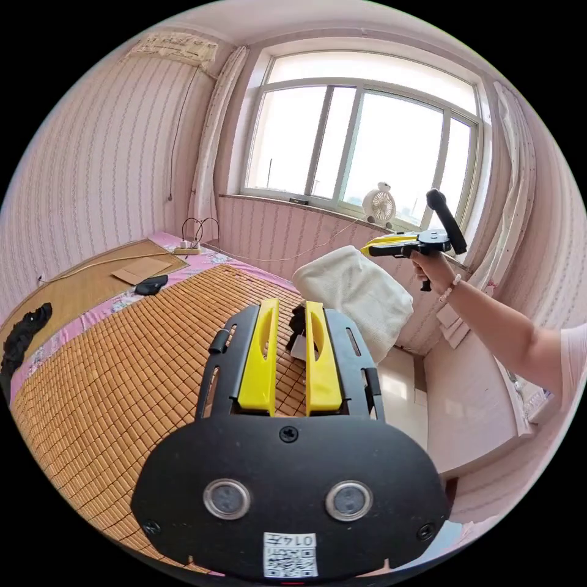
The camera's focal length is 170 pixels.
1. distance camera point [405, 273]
It's 49.2 inches away.
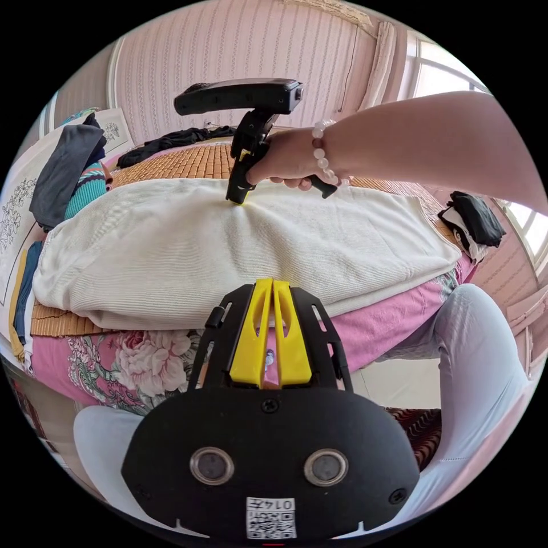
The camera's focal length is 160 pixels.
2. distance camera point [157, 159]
It's 21.5 inches away.
